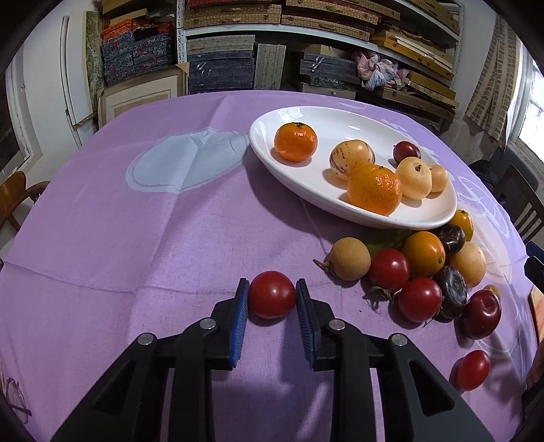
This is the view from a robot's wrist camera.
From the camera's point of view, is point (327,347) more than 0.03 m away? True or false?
True.
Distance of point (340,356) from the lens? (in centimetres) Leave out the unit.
6.0
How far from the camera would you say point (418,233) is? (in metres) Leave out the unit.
0.129
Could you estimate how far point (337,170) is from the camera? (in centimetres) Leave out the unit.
18.8
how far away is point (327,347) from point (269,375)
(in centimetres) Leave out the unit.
5.2
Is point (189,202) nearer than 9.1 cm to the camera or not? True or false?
False.
